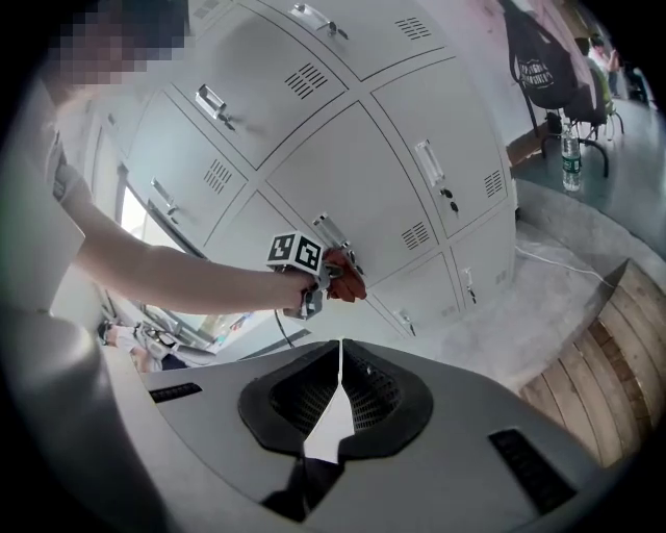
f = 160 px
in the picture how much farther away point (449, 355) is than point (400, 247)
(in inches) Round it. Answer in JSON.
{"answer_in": 8}
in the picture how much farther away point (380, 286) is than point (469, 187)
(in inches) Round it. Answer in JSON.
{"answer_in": 7}
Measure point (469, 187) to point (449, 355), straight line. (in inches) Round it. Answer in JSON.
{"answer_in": 28}
